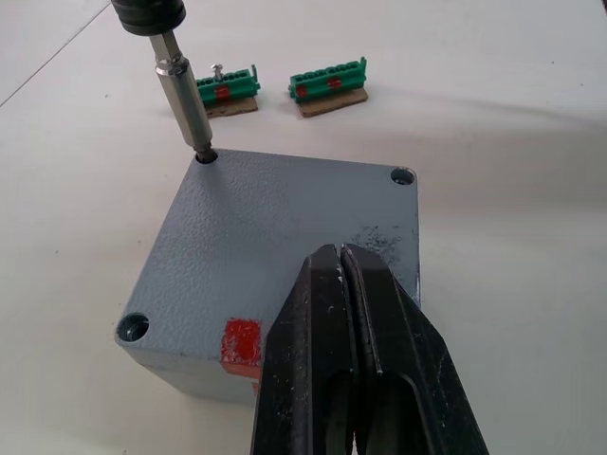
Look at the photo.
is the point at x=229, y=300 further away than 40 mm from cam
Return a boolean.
true
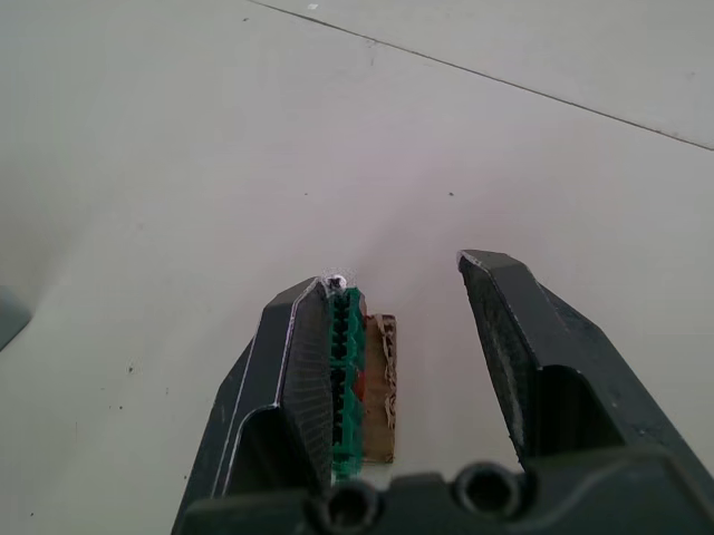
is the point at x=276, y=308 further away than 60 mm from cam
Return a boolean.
true
